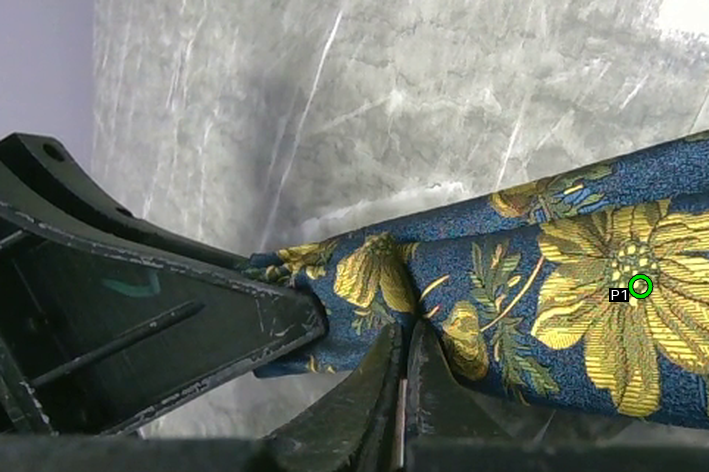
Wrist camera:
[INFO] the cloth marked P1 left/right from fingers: 3.9 cm to the right.
